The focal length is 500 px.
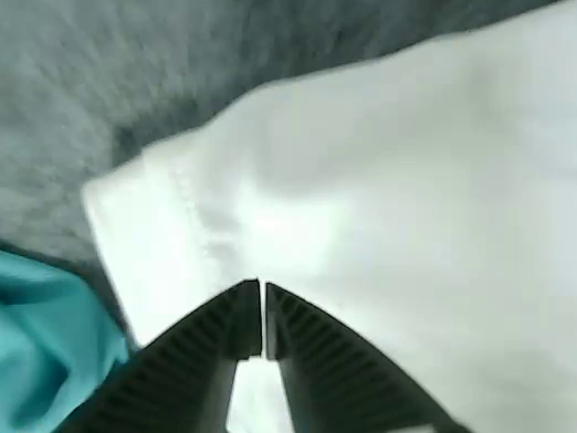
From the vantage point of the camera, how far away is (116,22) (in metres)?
0.142

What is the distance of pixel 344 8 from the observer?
0.141 m

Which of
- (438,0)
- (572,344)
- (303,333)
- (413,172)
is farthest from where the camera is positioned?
(572,344)

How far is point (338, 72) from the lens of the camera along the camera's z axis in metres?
0.148

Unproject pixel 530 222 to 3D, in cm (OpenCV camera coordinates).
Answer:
(8.1, 0.2, 16.7)

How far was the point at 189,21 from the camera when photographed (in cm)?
14.2

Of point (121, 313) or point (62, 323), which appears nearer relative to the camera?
point (62, 323)

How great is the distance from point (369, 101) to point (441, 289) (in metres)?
0.073

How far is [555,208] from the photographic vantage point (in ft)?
0.542

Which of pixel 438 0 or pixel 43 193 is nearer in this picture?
pixel 438 0

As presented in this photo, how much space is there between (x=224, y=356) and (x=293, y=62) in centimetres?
8.6

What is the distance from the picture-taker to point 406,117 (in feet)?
0.502

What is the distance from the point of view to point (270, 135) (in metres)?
0.155

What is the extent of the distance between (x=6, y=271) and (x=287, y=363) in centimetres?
10.9

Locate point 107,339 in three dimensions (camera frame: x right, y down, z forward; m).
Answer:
(-0.062, 0.042, 0.172)

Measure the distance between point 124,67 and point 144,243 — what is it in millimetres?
56

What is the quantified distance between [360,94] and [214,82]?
4.4 centimetres

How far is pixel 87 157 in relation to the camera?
0.157 meters

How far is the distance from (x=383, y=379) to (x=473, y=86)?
0.097 m

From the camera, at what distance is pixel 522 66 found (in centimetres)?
14.7

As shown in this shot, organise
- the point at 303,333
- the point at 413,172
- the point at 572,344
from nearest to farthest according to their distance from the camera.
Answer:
1. the point at 303,333
2. the point at 413,172
3. the point at 572,344

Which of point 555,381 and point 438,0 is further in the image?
point 555,381

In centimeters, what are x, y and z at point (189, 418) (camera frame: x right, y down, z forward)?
(-1.7, 3.4, 8.6)
